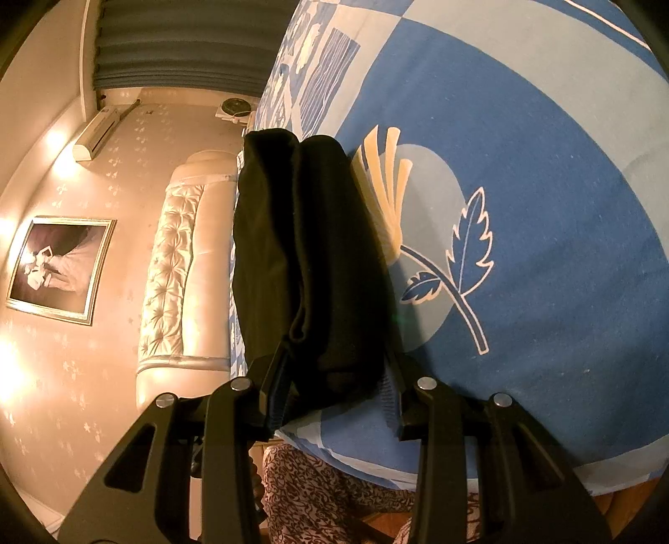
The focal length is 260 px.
> how much deeper in the frame is the spot at pixel (376, 232) than the spot at pixel (555, 242)
approx. 9.2 centimetres
> Check which of the spot at pixel (443, 308) and the spot at pixel (349, 128) is farther from the camera.
the spot at pixel (349, 128)
> The spot at pixel (338, 389) or the spot at pixel (266, 403): which one is farther away from the camera?
the spot at pixel (338, 389)
> how far away is the spot at pixel (265, 313) from the camera in this shot
approx. 13.3 centimetres
> Length of the straight line joining the spot at pixel (265, 313) and the spot at pixel (443, 308)?
approx. 8.9 centimetres
